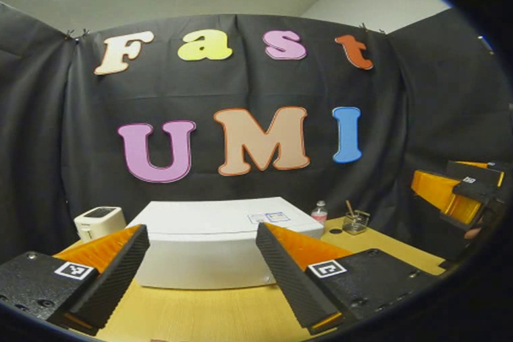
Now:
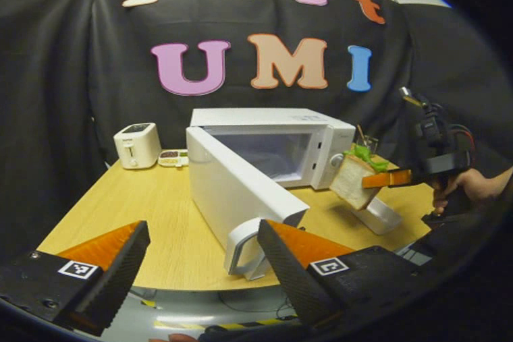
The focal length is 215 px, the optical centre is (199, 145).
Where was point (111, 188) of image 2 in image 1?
hidden
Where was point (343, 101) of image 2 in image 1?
[329, 176]
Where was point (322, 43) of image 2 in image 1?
[301, 111]
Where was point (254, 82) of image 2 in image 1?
[222, 169]
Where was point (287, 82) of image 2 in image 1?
[261, 166]
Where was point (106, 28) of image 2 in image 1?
[80, 98]
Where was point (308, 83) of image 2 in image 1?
[285, 163]
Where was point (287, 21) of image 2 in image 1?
[261, 87]
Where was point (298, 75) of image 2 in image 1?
[274, 155]
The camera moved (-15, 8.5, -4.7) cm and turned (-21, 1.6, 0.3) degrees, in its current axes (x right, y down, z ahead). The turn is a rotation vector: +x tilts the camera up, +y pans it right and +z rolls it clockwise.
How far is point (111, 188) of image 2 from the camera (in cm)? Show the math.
Same point in image 1: hidden, so can't triangulate
Depth ≈ 60.6 cm
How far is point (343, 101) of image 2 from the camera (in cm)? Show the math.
Same point in image 1: (329, 176)
Lens distortion: too large to triangulate
Depth ≈ 79.5 cm
